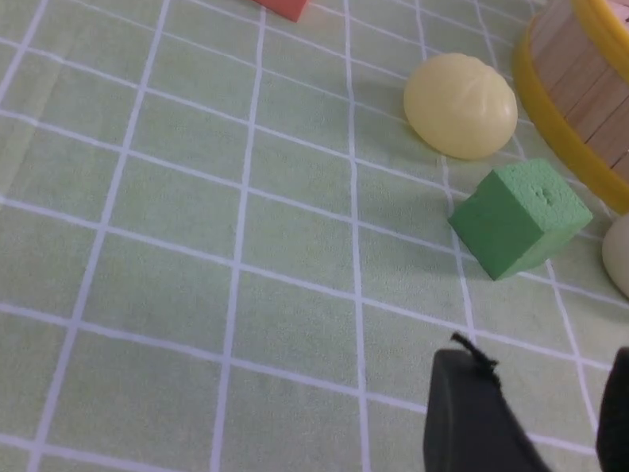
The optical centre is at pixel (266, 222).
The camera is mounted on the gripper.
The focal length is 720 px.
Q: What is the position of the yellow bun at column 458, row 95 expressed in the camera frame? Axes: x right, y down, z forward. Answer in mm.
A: (87, -58, 328)
